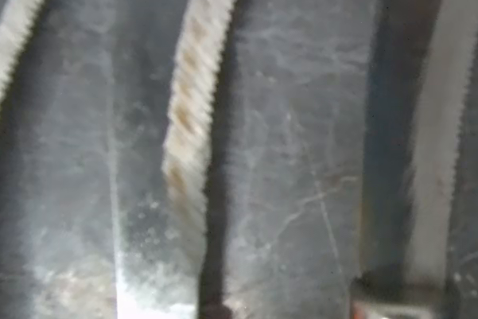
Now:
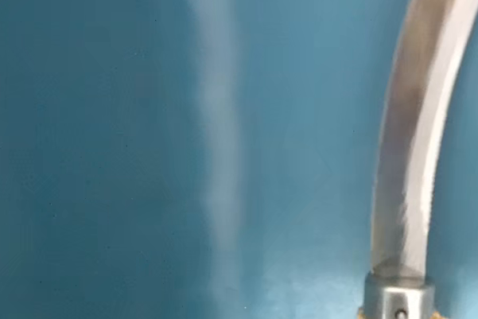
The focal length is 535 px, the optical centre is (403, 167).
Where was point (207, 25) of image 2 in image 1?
out of view
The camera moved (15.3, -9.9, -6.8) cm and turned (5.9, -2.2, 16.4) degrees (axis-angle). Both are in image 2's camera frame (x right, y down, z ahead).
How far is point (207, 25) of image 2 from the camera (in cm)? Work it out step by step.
Match in image 1: out of view, so can't triangulate
Depth ≈ 12.4 cm
